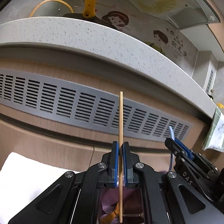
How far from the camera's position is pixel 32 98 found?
0.533 ft

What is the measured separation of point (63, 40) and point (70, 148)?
21.6 centimetres

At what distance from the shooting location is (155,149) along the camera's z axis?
28.3cm

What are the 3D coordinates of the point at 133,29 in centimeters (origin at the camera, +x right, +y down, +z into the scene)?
(14.9, -63.2, 62.0)

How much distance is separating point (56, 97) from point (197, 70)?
1237mm

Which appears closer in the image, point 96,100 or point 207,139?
point 96,100

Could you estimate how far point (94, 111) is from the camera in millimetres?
198

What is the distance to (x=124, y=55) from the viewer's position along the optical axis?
5.91 inches

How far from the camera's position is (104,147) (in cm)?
24.3

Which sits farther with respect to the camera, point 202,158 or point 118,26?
point 118,26

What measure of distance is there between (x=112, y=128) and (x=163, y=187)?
0.171 m

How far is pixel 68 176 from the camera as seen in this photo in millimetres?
59

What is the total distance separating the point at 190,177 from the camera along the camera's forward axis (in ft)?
0.260

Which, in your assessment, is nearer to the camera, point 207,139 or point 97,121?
point 97,121

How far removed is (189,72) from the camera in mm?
831

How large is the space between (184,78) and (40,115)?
1.012 feet

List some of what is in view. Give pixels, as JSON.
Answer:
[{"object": "white cloth", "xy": [24, 181]}, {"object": "thin wooden chopstick", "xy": [121, 120]}]

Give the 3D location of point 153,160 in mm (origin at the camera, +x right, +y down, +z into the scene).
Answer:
(129, 154, 292)
